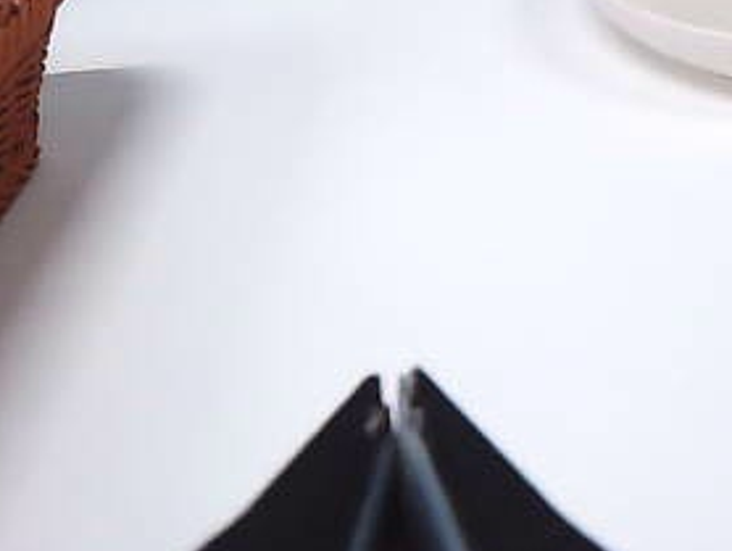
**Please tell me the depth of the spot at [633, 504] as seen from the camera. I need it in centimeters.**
25.3 centimetres

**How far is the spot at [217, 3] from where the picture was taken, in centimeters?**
51.1 centimetres

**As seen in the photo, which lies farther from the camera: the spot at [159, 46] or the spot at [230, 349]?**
the spot at [159, 46]

